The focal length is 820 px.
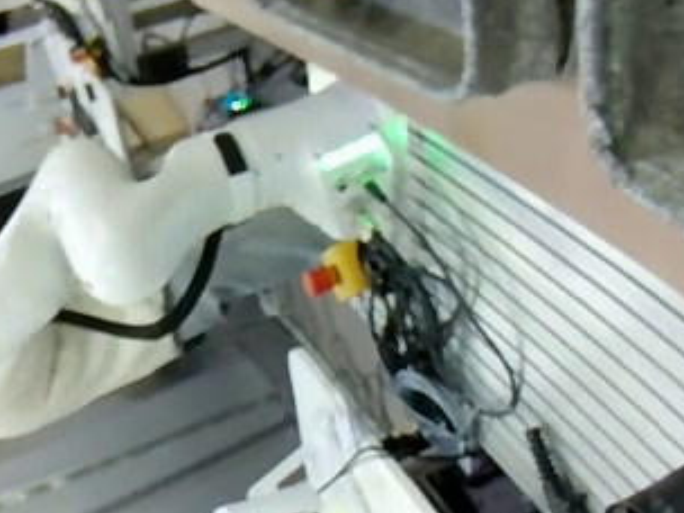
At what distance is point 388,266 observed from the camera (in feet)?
3.46

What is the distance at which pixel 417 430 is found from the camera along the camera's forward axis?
3.743 feet

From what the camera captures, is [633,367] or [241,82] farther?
[241,82]

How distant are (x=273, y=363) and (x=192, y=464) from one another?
29.31 inches

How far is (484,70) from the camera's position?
388 millimetres

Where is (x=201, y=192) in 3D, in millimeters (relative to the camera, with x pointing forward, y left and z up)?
(907, 155, 73)

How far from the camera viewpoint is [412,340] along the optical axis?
1062 mm

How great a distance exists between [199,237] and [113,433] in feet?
10.43

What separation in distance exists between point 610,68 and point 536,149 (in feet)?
0.61

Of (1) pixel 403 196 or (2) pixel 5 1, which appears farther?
(2) pixel 5 1

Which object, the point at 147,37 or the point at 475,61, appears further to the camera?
the point at 147,37

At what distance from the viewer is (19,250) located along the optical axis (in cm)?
86.5

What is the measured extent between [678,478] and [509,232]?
0.30 m

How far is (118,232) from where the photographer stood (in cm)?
84.8

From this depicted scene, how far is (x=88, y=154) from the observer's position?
896 mm

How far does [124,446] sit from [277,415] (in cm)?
77.8

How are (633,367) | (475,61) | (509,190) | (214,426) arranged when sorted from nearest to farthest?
1. (475,61)
2. (633,367)
3. (509,190)
4. (214,426)

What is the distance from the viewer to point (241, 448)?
12.695 ft

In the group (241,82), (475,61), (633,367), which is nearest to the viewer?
(475,61)

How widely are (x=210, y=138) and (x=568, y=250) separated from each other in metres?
0.43

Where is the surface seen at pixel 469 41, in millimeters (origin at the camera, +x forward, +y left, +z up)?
(377, -61, 101)

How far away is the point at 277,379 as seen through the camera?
4187mm

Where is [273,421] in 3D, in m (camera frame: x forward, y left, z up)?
(4.002, 0.334, -0.818)
